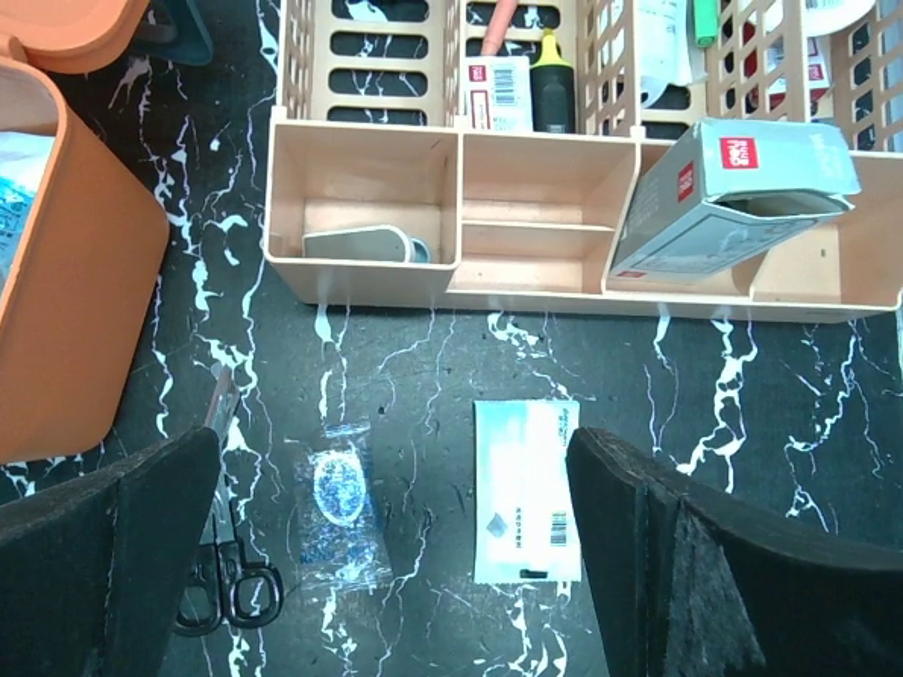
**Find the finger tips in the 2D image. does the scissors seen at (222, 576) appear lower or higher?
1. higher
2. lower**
2

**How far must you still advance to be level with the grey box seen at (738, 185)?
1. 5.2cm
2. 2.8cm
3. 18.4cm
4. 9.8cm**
4

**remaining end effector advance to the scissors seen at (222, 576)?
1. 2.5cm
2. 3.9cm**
2

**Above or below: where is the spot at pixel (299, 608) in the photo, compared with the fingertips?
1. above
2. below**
2

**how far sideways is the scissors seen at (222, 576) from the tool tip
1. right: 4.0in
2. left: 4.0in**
2

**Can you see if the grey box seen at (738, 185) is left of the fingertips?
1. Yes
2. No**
2

